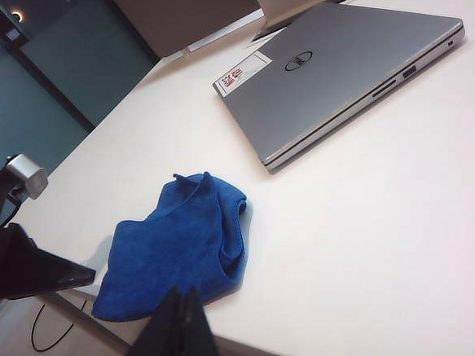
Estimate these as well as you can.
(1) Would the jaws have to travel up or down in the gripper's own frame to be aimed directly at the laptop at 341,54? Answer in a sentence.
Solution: In the end effector's frame, the vertical direction toward the laptop at 341,54 is down.
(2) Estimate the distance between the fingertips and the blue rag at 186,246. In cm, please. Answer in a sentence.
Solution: The separation between the fingertips and the blue rag at 186,246 measures 25.8 centimetres.
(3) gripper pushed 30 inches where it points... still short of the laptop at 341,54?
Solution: No.
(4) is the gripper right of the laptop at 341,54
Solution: No.
